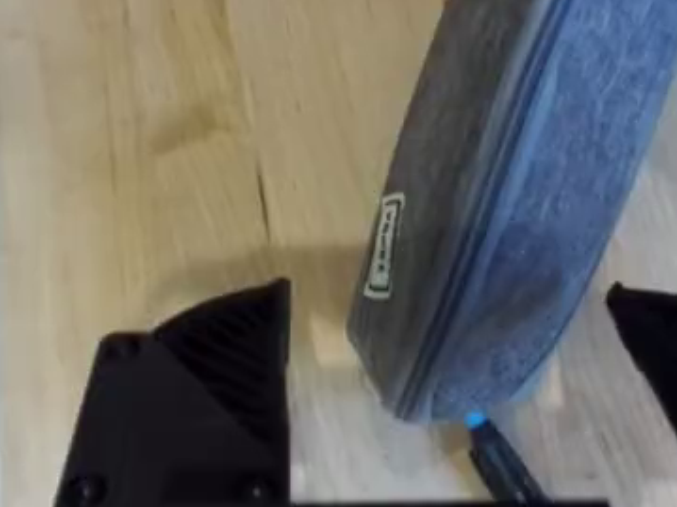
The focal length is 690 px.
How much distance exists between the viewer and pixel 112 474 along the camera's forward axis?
11.1 cm

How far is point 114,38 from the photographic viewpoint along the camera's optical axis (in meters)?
0.316

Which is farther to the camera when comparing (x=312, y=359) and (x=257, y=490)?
(x=312, y=359)

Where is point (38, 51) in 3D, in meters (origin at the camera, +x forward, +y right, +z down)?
(0.320, -0.143, -0.096)

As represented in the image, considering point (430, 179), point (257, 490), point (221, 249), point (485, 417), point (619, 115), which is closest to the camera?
point (257, 490)

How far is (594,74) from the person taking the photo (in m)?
0.215

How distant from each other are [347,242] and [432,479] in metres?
0.102

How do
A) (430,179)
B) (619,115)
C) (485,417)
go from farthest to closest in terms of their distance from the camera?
1. (485,417)
2. (619,115)
3. (430,179)

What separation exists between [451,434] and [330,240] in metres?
0.093

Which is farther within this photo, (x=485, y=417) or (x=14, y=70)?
(x=14, y=70)

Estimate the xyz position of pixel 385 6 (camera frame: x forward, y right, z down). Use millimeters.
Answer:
(303, 20, -107)

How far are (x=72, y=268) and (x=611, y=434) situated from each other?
237 millimetres

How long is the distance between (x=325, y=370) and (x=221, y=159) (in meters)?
0.103

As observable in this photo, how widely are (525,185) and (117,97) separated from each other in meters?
0.200

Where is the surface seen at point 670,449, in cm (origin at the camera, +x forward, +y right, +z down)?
(27.0, 12.6, 7.5)

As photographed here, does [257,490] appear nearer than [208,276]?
Yes

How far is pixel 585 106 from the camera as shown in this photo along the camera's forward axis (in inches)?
8.40

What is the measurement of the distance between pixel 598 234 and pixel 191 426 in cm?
17.0

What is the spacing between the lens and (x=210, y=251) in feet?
0.978

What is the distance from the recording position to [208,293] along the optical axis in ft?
0.972

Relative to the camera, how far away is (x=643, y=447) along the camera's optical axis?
27.1 centimetres

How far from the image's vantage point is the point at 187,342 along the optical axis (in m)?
0.147

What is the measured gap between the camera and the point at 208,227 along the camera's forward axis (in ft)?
0.983
